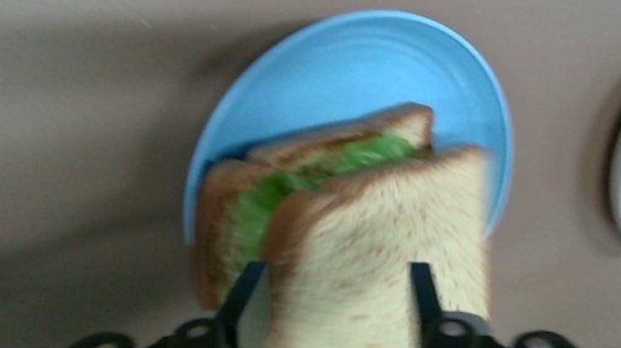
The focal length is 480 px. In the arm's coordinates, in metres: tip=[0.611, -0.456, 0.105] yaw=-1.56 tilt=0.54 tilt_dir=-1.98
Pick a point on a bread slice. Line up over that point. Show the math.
Bread slice: at (343, 242)
Going straight down, the gripper lands at: (327, 272)
Gap right in the image ≈ 0.008 m
Gap up in the image ≈ 0.009 m
Image right, in the arm's axes = (cos(yaw), sin(yaw)) = (cos(-1.56), sin(-1.56)) = (0.011, -1.000)
Image up, in the arm's axes = (-sin(yaw), cos(yaw)) = (1.000, 0.011)
Move = gap right × image right + gap up × image up = 0.008 × (0.011, -1.000) + 0.009 × (1.000, 0.011) = (0.009, -0.008) m
New position = tip + move = (0.611, -0.456) + (0.009, -0.008) = (0.620, -0.464) m
Length of the move = √(0.009² + (-0.008)²) = 0.012 m
Lined up before the move (within 0.02 m)? 0.012 < 0.02, so yes
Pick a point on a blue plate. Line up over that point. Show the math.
Blue plate: at (352, 66)
Going straight down, the gripper lands at: (327, 272)
Gap right in the image ≈ 0.062 m
Gap up in the image ≈ 0.050 m
Image right, in the arm's axes = (cos(yaw), sin(yaw)) = (cos(-1.56), sin(-1.56)) = (0.011, -1.000)
Image up, in the arm's axes = (-sin(yaw), cos(yaw)) = (1.000, 0.011)
Move = gap right × image right + gap up × image up = 0.062 × (0.011, -1.000) + 0.050 × (1.000, 0.011) = (0.051, -0.061) m
New position = tip + move = (0.611, -0.456) + (0.051, -0.061) = (0.662, -0.517) m
Length of the move = √(0.051² + (-0.061)²) = 0.080 m
Lined up before the move (within 0.02 m)? 0.080 ≥ 0.02, so no
